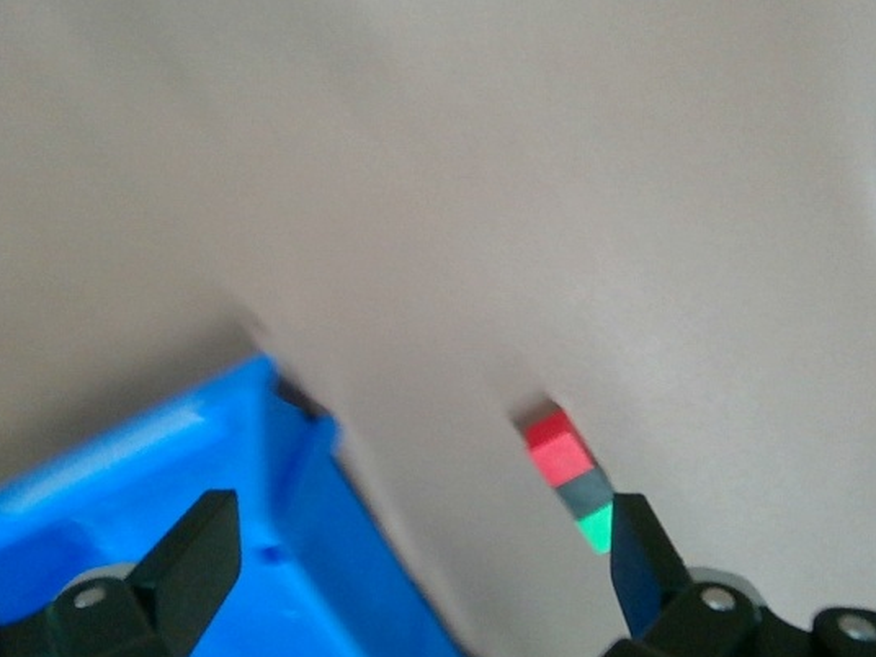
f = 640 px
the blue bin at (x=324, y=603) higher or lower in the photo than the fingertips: Lower
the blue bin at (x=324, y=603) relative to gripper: Left by 2.5 inches, down by 4.5 inches, forward by 6.2 inches
